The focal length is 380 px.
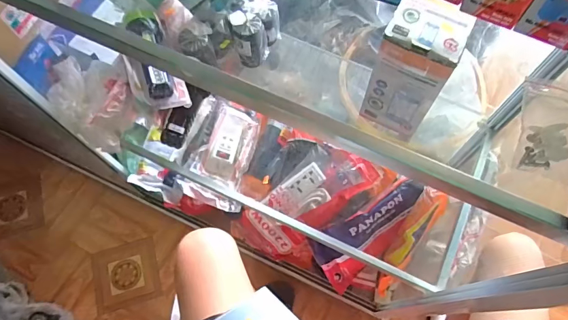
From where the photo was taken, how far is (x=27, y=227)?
3.664 feet

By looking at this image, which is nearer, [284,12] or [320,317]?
[320,317]

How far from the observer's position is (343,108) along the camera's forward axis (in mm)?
1009

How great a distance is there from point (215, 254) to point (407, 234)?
46.5 centimetres

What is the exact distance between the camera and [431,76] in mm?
537

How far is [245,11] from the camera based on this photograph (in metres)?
0.691

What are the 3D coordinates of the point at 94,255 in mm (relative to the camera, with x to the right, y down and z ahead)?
(-504, 258, 1054)

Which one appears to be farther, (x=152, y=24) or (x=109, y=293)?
(x=109, y=293)

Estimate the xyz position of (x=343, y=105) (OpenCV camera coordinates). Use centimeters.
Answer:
(16.0, -14.3, 101.4)

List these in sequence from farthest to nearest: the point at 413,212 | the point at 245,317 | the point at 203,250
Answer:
the point at 413,212
the point at 203,250
the point at 245,317

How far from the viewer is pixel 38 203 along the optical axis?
1.145 m

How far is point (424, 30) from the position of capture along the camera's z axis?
51.5cm

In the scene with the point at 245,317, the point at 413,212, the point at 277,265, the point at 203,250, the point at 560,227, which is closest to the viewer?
the point at 560,227

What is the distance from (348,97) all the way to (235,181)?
1.247 feet

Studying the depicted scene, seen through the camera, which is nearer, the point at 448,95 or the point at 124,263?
the point at 448,95

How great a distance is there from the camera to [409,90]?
58.7 centimetres

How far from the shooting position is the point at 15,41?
30.08 inches

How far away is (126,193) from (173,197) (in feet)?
0.621

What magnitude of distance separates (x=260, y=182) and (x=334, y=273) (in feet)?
0.919

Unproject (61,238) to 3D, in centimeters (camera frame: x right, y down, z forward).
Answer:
(-61.9, 22.1, 110.7)

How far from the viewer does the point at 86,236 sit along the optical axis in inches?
43.65

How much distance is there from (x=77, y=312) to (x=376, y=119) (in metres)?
0.890

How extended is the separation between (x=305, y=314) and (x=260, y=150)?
0.440 m
